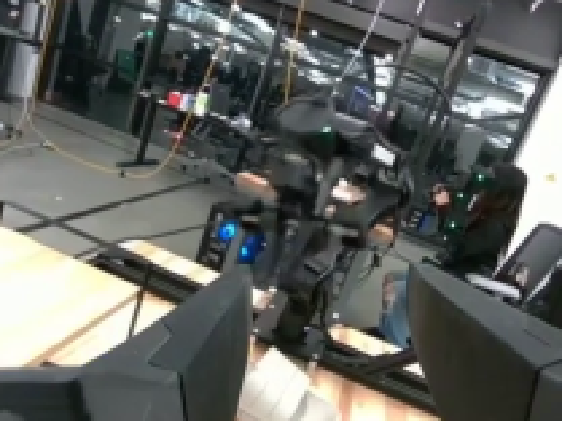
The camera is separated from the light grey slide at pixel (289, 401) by 0.55 m.
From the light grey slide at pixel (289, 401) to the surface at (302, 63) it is 4.68 m.
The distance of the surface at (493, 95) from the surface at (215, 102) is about 3.12 m.
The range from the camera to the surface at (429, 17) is 4.75 m.
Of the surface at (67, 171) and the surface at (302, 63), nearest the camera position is the surface at (67, 171).
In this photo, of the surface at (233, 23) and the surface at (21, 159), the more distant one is the surface at (233, 23).
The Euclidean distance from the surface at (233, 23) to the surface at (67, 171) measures 2.39 m.
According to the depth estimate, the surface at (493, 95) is 4.88 m from the camera.
